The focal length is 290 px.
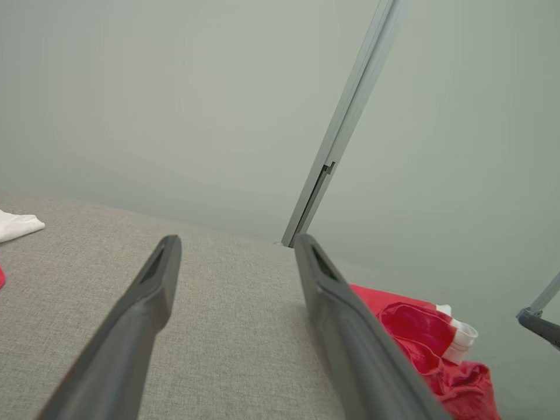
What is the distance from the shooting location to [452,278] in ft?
3.433

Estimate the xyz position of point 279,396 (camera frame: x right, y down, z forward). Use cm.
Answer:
(0.0, 15.7, 23.3)

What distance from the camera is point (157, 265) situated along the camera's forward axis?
0.085m

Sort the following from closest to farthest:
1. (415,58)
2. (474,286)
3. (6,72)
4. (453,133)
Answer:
1. (6,72)
2. (415,58)
3. (453,133)
4. (474,286)

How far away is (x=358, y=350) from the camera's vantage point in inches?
2.51

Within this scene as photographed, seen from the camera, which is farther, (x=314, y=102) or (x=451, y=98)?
(x=451, y=98)

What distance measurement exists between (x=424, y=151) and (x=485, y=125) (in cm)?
17.5

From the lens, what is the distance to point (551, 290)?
1133mm

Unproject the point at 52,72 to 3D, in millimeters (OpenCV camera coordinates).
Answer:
(-490, -301, 562)

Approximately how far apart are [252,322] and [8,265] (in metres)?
0.254

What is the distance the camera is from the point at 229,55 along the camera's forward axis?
0.638m

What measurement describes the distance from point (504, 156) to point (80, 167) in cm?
115.3

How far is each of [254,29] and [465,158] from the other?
67.1 cm

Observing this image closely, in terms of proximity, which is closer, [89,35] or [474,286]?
[89,35]

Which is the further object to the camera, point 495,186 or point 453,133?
point 495,186

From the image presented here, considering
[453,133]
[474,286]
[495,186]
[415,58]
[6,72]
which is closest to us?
[6,72]

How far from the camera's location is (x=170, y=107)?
0.647 m

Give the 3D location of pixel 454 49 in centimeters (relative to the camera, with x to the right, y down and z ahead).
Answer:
(41.9, -38.6, 74.2)

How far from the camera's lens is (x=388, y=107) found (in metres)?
0.768

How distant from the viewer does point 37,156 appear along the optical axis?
0.613 meters

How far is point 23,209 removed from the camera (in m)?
0.347

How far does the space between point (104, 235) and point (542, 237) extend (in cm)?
132.4

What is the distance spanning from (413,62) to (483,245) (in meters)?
0.653
